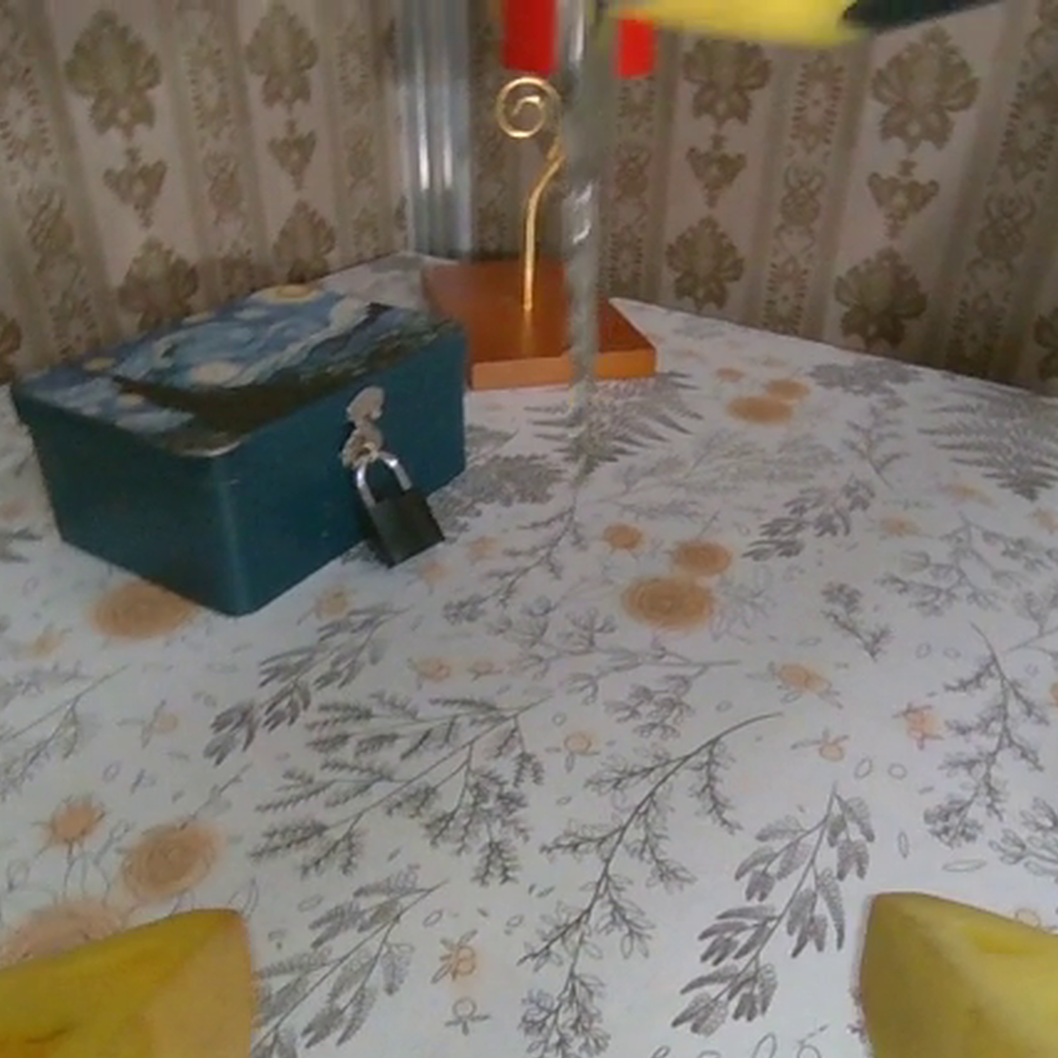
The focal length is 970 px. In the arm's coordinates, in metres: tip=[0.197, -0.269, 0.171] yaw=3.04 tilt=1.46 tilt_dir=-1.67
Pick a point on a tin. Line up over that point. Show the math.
Tin: at (219, 448)
Where the gripper would land: below the picture
Gap right in the picture ≈ -0.122 m
Gap up in the picture ≈ 0.271 m
Picture right, in the arm's axes = (cos(yaw), sin(yaw)) = (cos(3.04), sin(3.04)) = (-0.995, 0.101)
Picture up, in the arm's axes = (-sin(yaw), cos(yaw)) = (-0.101, -0.995)
Move = gap right × picture right + gap up × picture up = -0.122 × (-0.995, 0.101) + 0.271 × (-0.101, -0.995) = (0.094, -0.282) m
New position = tip + move = (0.197, -0.269) + (0.094, -0.282) = (0.291, -0.551) m
Length of the move = √(0.094² + (-0.282)²) = 0.297 m
Lined up already (within 0.02 m)? 0.297 ≥ 0.02, so no
